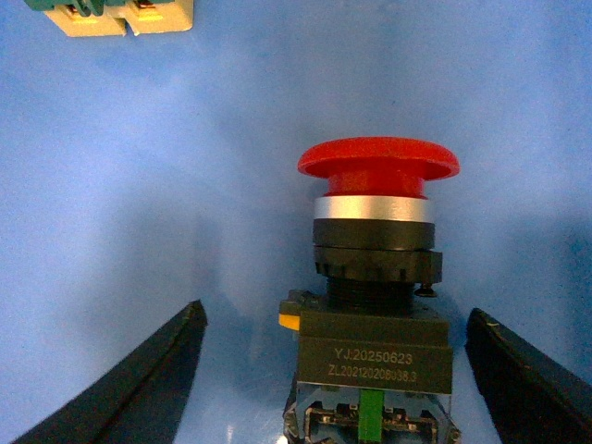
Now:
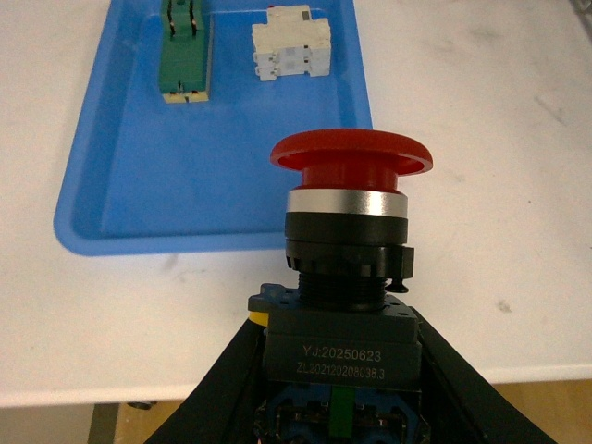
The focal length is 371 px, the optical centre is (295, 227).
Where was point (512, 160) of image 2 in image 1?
out of view
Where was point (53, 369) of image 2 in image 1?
out of view
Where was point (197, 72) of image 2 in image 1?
out of view
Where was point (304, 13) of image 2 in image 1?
out of view
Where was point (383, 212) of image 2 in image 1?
moved
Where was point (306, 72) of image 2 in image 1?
out of view
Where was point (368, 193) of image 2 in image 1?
moved
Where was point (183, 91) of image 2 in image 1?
out of view
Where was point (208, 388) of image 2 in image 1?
on the gripper
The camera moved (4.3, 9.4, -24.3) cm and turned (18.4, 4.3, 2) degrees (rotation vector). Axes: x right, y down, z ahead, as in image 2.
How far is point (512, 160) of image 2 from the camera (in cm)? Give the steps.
Match in image 1: out of view, so can't triangulate
Estimated depth ≈ 34.9 cm
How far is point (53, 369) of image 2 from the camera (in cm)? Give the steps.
Match in image 1: out of view, so can't triangulate
Estimated depth ≈ 27.5 cm
